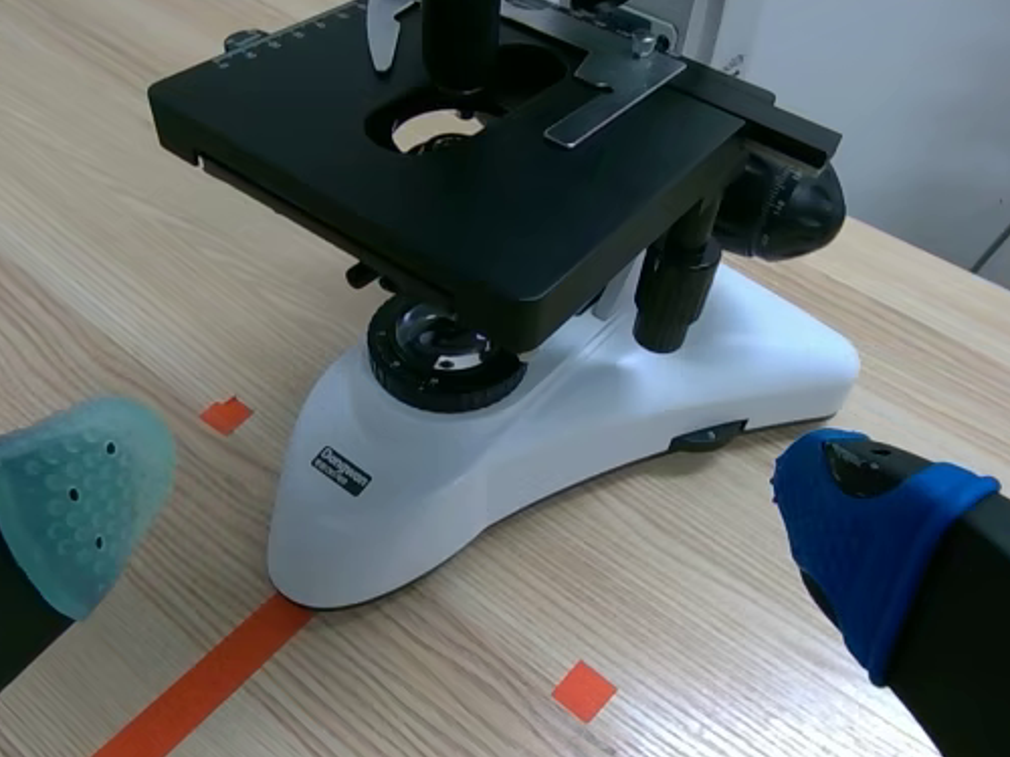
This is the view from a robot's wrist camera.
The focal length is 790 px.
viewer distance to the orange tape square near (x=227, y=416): 38.6 centimetres.
